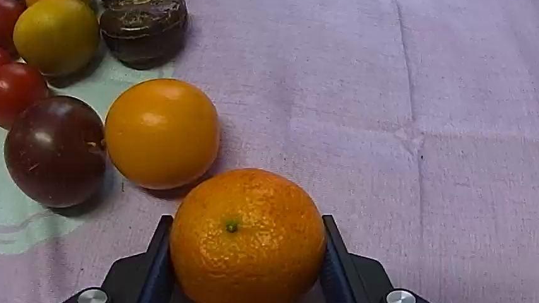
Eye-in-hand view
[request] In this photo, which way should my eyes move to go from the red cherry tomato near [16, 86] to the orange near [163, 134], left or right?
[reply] Right
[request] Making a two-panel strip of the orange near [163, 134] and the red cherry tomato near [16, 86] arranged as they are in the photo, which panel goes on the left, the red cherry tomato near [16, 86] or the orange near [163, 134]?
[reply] The red cherry tomato
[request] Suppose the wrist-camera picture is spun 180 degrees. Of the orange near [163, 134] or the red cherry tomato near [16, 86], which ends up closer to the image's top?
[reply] The orange
